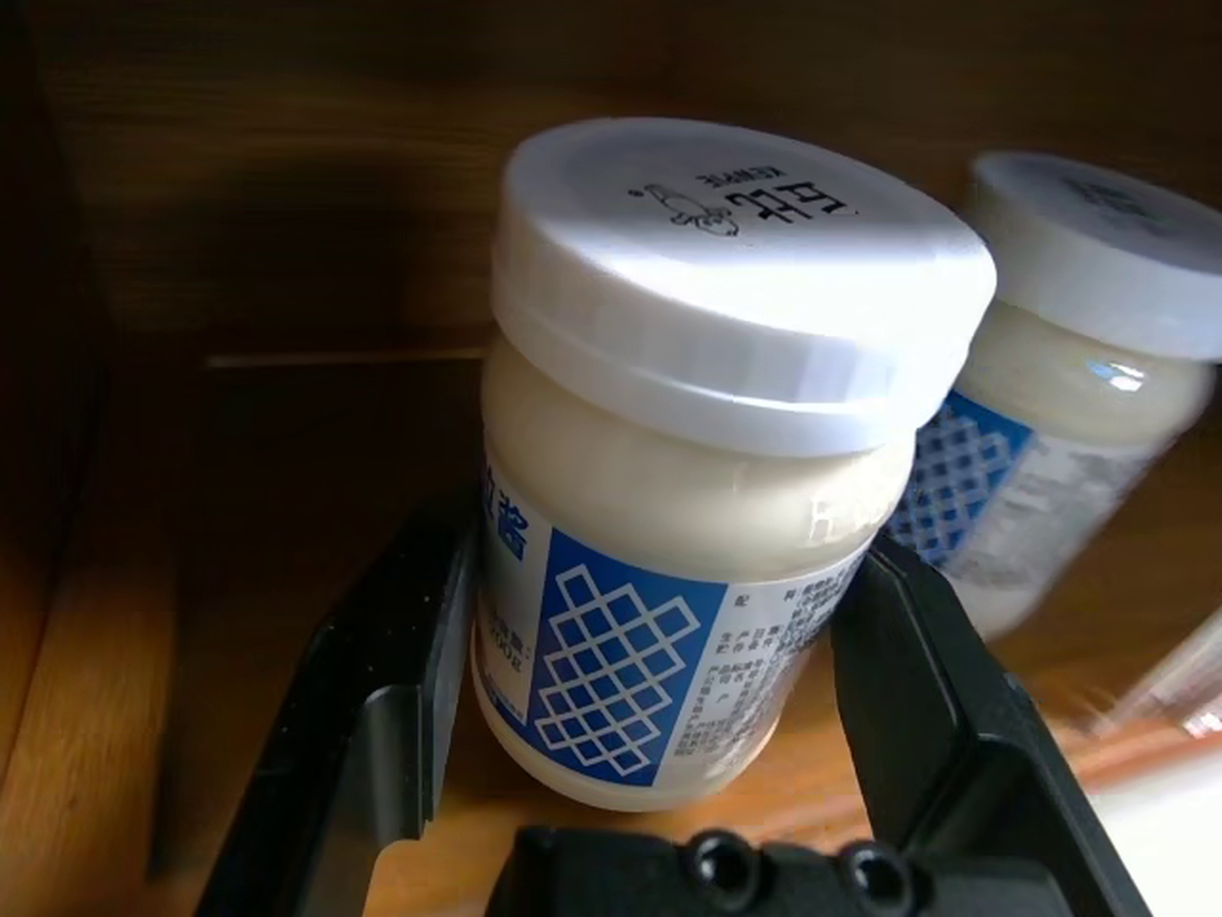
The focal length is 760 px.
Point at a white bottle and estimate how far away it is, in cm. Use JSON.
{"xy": [736, 310], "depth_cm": 6.0}
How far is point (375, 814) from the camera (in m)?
0.072
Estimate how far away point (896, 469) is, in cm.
7.7
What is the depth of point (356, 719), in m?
0.065
